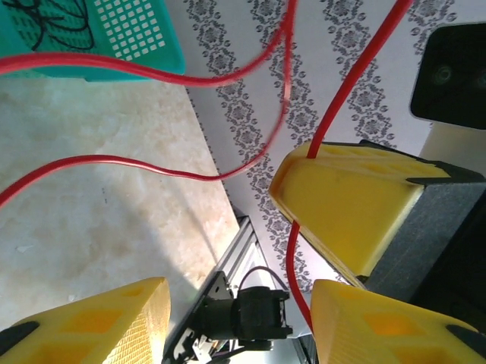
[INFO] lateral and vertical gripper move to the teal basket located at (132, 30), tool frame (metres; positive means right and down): -0.157, -0.084
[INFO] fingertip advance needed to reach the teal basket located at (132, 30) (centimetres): 41.2
